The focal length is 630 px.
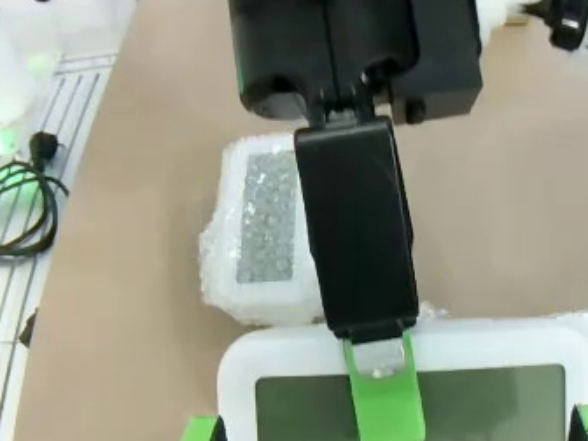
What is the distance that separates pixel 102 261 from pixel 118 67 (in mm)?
281

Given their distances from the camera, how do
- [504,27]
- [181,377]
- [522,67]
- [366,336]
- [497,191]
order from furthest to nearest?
[504,27], [522,67], [497,191], [181,377], [366,336]

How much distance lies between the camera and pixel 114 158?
24.20 inches

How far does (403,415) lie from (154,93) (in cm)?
54.8

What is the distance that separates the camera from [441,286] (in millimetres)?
474

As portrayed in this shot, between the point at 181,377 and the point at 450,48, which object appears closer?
the point at 450,48

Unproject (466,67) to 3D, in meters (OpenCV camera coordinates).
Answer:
(0.057, -0.052, 0.206)

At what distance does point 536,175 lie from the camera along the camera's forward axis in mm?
534

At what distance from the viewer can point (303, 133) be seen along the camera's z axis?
0.562ft

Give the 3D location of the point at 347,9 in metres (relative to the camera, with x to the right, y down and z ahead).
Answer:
(0.016, -0.069, 0.201)

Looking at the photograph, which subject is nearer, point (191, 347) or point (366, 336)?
point (366, 336)

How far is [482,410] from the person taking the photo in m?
0.203

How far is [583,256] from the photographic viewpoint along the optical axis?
47.3 cm

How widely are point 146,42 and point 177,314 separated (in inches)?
15.37

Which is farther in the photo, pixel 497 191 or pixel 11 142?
pixel 11 142

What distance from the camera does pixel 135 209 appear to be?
568 mm

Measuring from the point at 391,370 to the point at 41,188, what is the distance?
26.72 inches

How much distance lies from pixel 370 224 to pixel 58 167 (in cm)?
72.5

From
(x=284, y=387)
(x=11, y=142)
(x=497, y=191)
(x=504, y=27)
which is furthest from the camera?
(x=11, y=142)

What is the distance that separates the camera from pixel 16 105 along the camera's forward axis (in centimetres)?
87.2

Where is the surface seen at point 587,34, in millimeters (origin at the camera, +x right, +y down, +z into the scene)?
(101, -67, 201)

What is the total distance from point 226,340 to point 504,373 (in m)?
0.294

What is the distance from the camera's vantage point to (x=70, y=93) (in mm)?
914
